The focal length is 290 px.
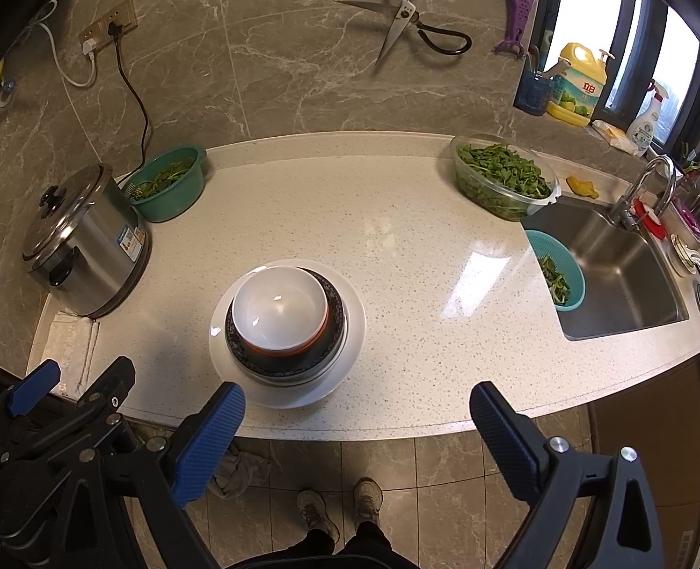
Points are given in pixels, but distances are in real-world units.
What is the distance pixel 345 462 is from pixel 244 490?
1.537 feet

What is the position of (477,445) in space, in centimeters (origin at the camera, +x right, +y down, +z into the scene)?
(56.0, 70.1, 103.3)

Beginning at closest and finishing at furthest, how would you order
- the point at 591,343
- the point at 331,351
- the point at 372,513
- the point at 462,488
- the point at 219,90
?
the point at 331,351, the point at 591,343, the point at 219,90, the point at 372,513, the point at 462,488

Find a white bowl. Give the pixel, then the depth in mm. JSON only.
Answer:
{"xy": [280, 308], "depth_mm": 363}

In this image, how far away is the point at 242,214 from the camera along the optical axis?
545 mm

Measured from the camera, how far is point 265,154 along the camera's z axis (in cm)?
62.5

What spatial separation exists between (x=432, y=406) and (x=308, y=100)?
24.42 inches

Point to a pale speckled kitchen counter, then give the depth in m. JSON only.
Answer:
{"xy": [402, 222], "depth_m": 0.518}

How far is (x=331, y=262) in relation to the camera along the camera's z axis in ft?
1.545

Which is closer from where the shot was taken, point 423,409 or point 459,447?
point 423,409

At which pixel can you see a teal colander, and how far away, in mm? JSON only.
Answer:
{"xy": [558, 269], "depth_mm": 704}

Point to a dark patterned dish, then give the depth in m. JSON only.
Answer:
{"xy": [336, 320], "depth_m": 0.344}

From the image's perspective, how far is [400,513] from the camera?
0.899 metres

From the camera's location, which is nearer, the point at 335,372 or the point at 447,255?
the point at 335,372

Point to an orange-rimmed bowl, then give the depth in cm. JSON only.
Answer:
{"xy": [305, 342], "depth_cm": 31.0}

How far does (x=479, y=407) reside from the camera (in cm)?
9.7

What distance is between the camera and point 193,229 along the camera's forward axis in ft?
1.741

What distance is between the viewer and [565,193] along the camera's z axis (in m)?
0.616

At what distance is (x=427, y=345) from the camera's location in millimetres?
389

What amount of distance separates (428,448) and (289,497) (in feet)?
2.069

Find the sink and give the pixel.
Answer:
[626,278]

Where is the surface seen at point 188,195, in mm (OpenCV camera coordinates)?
(-354, -200, 543)

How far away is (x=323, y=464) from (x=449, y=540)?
2.200 ft
